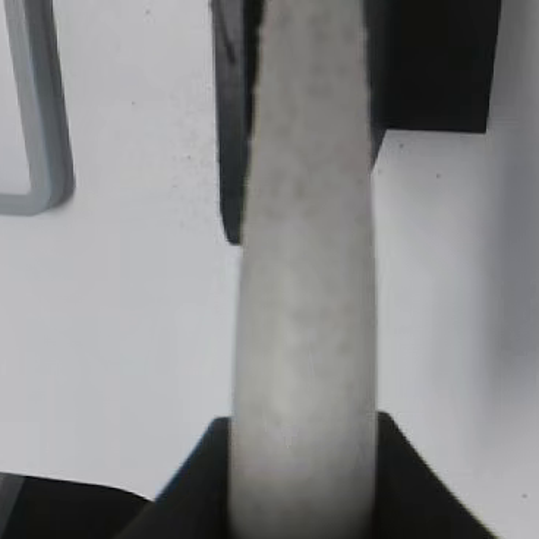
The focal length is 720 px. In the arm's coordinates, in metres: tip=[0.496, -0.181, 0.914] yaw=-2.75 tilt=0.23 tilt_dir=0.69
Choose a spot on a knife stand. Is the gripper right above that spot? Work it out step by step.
Knife stand: pixel (432, 66)
Going straight down, the gripper lands at: (303, 475)
Error right in the picture ≈ 0.012 m
Error up in the picture ≈ 0.047 m
Picture right, in the arm's axes = (cos(yaw), sin(yaw)) = (cos(-2.75), sin(-2.75)) = (-0.924, -0.382)
Picture up, in the arm's axes = (-sin(yaw), cos(yaw)) = (0.382, -0.924)
Move = error right × picture right + error up × picture up = 0.012 × (-0.924, -0.382) + 0.047 × (0.382, -0.924) = (0.007, -0.048) m
New position = tip + move = (0.496, -0.181) + (0.007, -0.048) = (0.503, -0.229) m
Distance to move = √(0.007² + (-0.048)²) = 0.049 m
Lined up (within 0.02 m)? 0.049 ≥ 0.02, so no
